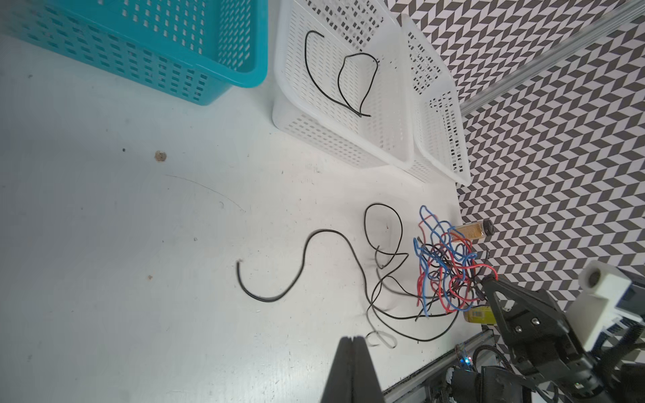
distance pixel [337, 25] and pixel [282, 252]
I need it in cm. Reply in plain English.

A string stretched from pixel [337, 25] to pixel [282, 252] would measure 49.3 cm.

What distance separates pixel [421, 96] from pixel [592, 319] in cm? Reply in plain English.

The distance from pixel [421, 96] to pixel [592, 319] is 68.9 cm.

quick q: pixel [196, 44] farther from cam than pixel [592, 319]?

yes

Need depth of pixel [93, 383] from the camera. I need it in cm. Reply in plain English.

Pixel [93, 383] sits 18.6 cm from the camera.

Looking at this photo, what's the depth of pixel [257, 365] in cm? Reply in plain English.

Pixel [257, 365] sits 27.1 cm from the camera.

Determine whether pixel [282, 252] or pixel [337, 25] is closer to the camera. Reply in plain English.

Of pixel [282, 252] and pixel [337, 25], the shallower in depth is pixel [282, 252].

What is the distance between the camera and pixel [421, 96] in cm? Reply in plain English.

Measured from the camera, pixel [421, 96] is 73.2 cm away.

